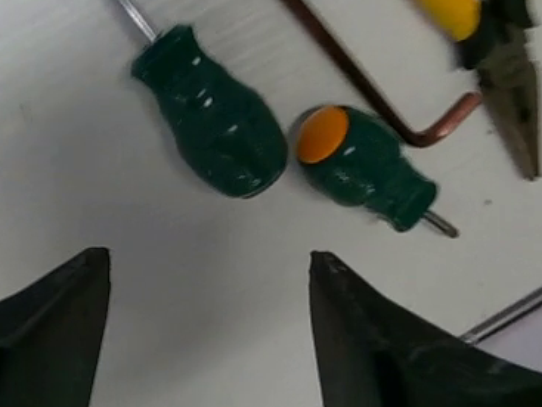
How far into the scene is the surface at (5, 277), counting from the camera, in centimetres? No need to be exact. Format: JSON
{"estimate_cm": 21}

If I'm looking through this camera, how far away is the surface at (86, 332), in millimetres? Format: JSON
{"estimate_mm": 124}

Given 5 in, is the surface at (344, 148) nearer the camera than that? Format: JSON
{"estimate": false}

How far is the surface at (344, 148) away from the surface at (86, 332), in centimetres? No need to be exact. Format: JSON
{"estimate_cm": 11}

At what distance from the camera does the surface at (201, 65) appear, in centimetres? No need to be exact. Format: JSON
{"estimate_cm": 18}

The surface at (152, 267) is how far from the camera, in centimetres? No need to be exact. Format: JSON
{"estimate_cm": 23}

